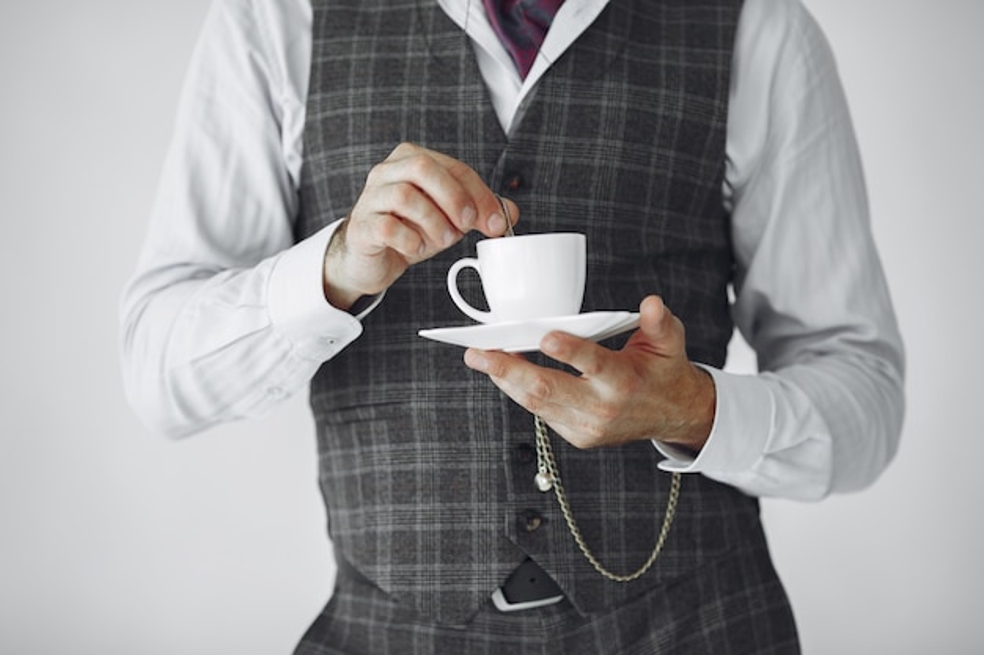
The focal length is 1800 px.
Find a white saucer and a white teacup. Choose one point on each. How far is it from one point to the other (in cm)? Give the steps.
White saucer: at (535, 330), depth ≈ 122.4 cm
White teacup: at (525, 277), depth ≈ 128.9 cm
Offset across the image ≈ 3.8 cm
Depth offset = 128.9 − 122.4 = 6.5 cm
Total distance = √(offset across the image² + depth offset²) = √(3.8² + 6.5²) = 7.5 cm
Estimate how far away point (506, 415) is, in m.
1.486
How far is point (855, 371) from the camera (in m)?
1.616
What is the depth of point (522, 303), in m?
1.294
